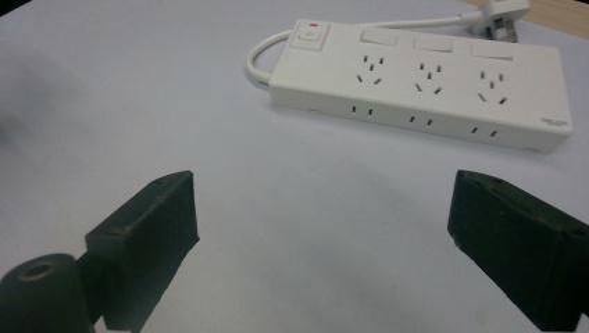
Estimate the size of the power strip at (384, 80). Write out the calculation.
True span ≈ 21.0 cm
Endpoints: (276, 68), (567, 102)
Span in the image = √((567 - 276)² + (102 - 68)²) = 293 px
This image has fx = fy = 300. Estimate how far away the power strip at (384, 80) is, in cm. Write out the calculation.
Distance from the camera = focal length · true span / span in the image = 300 · 21.0 / 293 = 21.5 cm
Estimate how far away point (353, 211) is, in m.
0.20
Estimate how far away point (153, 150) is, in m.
0.24
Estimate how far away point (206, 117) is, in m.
0.26
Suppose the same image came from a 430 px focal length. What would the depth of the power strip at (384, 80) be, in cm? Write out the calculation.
Distance from the camera = focal length · true span / span in the image = 430 · 21.0 / 293 = 30.8 cm
